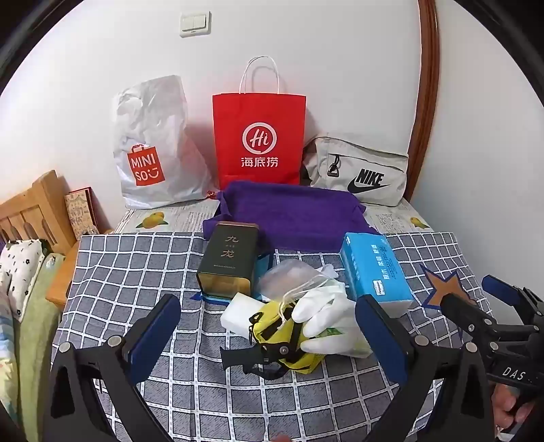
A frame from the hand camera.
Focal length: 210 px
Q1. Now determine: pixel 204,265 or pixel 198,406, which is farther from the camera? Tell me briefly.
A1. Between pixel 198,406 and pixel 204,265, the one that lies farther from the camera is pixel 204,265.

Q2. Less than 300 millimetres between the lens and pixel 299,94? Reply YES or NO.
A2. NO

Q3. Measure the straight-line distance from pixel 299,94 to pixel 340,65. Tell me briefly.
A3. The actual distance between pixel 299,94 and pixel 340,65 is close to 175 millimetres.

